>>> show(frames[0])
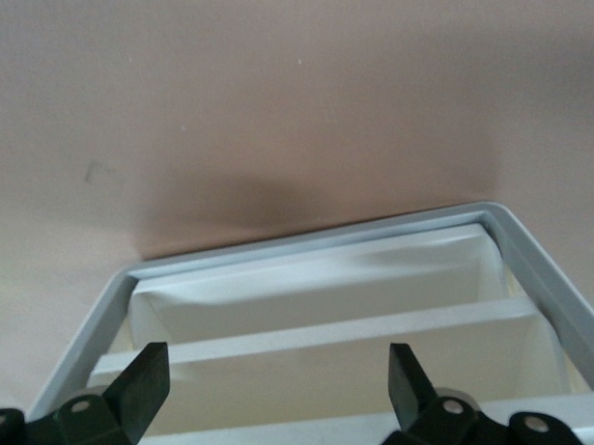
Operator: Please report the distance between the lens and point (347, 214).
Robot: 260 millimetres
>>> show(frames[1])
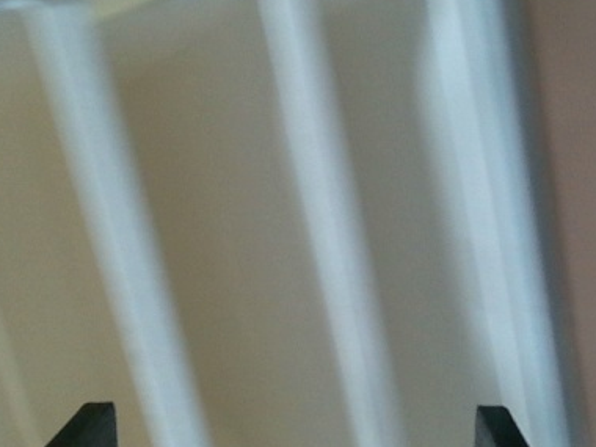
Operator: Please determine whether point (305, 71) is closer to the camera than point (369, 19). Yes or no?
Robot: yes
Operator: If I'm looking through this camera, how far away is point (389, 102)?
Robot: 255 millimetres
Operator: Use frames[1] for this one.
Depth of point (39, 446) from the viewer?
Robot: 288 millimetres
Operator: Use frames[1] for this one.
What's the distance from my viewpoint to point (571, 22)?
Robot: 202 millimetres
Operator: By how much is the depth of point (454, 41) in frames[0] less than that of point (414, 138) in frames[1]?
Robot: 62 millimetres
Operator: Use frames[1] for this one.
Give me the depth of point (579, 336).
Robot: 234 millimetres
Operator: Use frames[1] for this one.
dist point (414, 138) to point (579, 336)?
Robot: 103 millimetres
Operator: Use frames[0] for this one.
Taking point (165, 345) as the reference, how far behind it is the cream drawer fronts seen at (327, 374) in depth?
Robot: 86 millimetres
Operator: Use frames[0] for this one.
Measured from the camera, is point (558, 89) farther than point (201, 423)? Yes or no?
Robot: no
